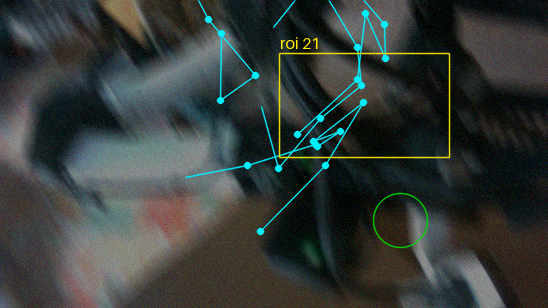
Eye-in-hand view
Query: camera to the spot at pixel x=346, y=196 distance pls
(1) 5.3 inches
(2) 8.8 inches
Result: 2
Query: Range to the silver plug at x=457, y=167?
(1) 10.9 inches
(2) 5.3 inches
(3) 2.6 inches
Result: 2
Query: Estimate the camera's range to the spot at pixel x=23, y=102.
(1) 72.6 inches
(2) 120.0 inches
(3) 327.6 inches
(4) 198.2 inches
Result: 2
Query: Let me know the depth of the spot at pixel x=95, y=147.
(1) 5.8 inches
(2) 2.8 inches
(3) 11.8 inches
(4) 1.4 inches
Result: 3
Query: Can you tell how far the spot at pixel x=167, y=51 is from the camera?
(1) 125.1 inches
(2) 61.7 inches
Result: 2
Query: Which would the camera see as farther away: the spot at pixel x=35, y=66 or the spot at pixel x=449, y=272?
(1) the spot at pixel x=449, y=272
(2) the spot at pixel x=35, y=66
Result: 2
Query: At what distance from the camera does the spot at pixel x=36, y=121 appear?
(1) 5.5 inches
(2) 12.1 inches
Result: 2
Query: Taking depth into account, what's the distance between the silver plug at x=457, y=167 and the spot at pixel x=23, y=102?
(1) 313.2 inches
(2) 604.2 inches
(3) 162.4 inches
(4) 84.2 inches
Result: 3
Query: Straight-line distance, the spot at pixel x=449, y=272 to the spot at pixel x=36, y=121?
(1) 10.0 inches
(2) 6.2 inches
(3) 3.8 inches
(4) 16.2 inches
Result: 4
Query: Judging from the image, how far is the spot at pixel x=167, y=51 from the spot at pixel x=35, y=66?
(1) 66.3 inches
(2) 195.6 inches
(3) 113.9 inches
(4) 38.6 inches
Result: 3
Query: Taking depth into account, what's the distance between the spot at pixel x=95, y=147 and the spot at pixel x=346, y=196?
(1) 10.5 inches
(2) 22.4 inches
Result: 1
